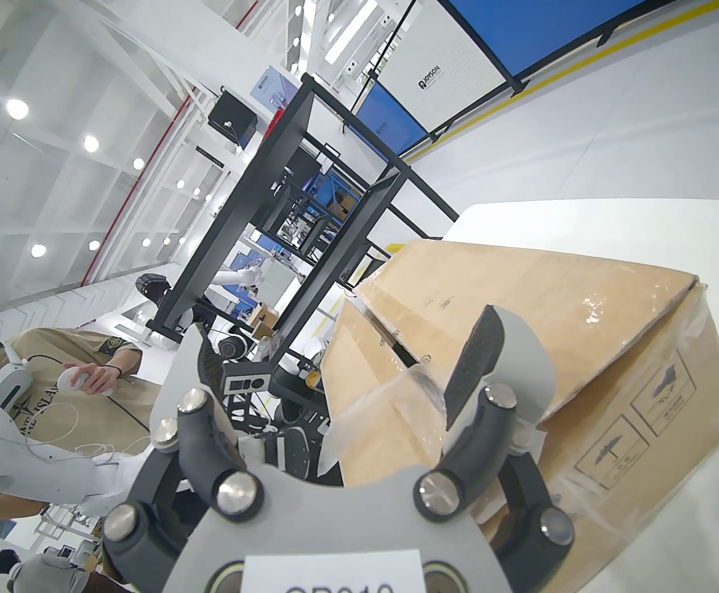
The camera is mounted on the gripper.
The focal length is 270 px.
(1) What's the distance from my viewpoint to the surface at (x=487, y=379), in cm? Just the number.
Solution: 7.7
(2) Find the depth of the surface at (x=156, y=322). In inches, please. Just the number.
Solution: 27.4
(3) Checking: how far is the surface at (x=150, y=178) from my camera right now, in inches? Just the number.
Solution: 168.5
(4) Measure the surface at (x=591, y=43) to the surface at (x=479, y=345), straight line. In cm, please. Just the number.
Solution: 282.1
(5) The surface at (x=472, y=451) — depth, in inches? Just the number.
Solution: 2.5
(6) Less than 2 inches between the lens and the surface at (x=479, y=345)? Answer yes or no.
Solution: No
